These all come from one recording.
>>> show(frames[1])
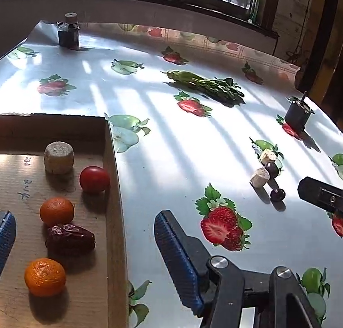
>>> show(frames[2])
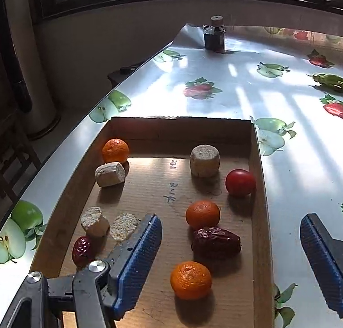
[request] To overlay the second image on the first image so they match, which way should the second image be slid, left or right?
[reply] Left.
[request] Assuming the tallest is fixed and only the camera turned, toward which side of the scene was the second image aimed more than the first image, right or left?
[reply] Left.
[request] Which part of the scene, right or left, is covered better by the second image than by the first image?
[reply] Left.
